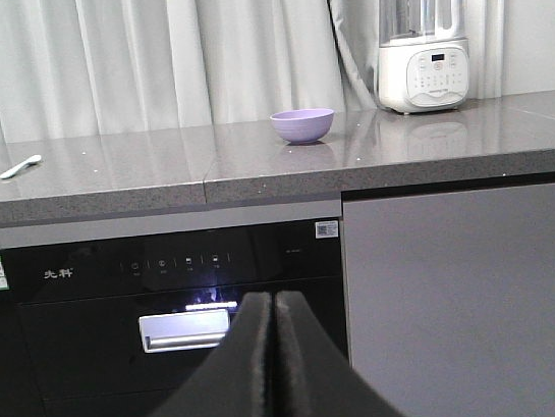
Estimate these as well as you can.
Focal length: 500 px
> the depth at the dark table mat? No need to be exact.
I don't see any dark table mat in this image.
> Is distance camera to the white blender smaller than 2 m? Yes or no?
Yes
